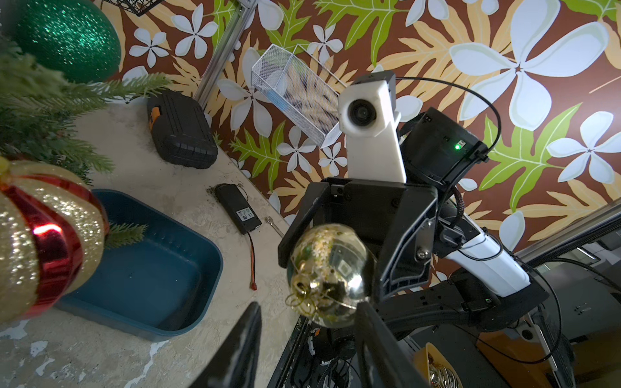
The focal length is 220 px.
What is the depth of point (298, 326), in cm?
51.6
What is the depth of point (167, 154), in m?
0.543
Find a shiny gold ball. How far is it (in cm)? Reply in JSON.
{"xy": [330, 278], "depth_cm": 11.1}
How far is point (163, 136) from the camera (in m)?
0.536
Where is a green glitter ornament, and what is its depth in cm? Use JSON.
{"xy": [67, 36], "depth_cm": 14.1}
